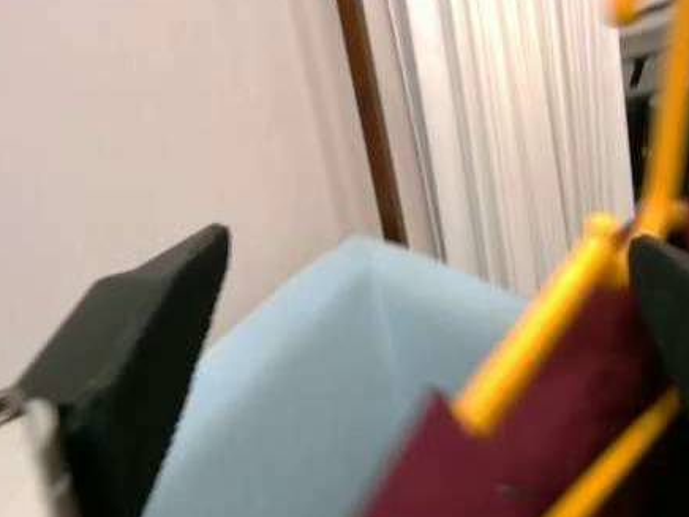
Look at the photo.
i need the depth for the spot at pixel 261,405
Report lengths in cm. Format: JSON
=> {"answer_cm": 67.5}
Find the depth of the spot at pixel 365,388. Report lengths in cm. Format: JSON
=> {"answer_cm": 83.1}
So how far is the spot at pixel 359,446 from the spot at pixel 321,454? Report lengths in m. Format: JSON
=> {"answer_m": 0.083}
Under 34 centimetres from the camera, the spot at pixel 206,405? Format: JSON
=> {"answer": false}
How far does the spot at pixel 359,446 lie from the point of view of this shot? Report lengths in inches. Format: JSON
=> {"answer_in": 31.8}
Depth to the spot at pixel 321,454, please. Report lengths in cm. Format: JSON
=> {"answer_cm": 74.8}
